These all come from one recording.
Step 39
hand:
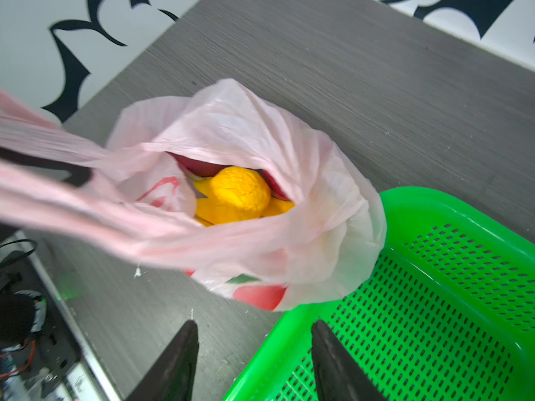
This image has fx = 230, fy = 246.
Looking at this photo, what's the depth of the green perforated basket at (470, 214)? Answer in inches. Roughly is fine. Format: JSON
{"result_in": 8}

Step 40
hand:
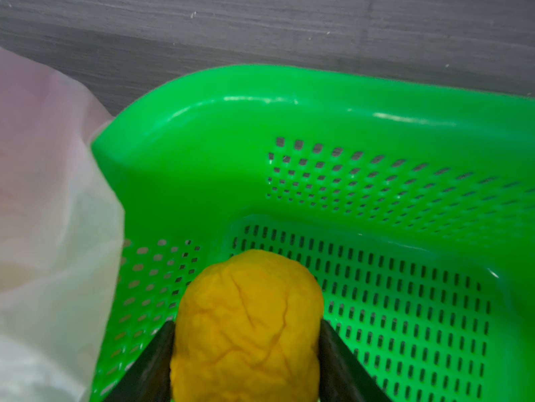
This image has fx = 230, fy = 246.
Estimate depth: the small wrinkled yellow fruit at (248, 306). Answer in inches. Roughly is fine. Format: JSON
{"result_in": 3}

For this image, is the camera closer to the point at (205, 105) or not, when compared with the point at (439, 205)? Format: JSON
{"result": true}

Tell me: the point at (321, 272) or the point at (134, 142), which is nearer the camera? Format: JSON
{"result": "point at (134, 142)"}

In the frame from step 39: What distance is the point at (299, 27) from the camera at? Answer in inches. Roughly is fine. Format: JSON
{"result_in": 17}

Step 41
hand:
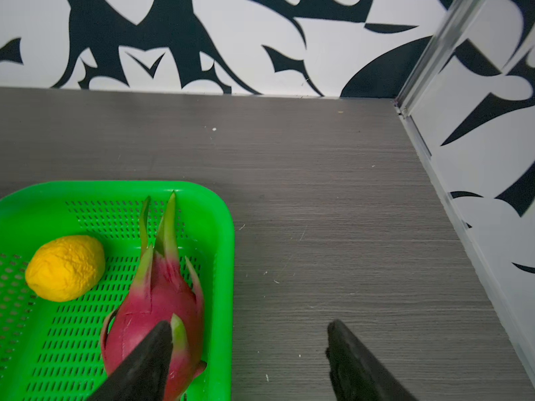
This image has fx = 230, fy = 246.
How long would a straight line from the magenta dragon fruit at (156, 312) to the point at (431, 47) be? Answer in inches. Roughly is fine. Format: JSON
{"result_in": 25}

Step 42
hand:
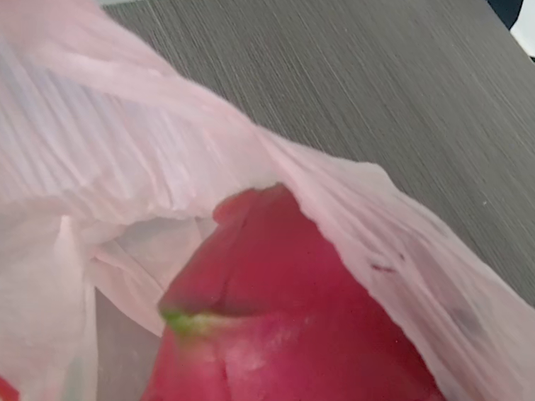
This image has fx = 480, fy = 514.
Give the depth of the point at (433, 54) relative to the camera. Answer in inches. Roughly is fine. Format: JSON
{"result_in": 18}

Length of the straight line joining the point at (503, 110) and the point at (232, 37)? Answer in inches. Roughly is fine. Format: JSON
{"result_in": 10}

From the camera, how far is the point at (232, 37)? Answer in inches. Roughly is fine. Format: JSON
{"result_in": 17}

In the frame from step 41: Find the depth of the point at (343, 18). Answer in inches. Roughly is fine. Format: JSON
{"result_in": 18}

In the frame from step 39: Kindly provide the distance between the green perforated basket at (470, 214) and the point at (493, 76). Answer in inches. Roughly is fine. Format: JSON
{"result_in": 12}

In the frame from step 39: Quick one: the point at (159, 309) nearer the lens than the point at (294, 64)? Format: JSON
{"result": true}

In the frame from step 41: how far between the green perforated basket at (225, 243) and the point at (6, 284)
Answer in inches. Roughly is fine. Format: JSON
{"result_in": 10}

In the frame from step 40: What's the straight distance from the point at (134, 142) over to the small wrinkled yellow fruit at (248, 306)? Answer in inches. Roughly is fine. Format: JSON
{"result_in": 3}

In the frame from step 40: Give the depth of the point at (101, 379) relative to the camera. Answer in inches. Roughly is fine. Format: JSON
{"result_in": 4}

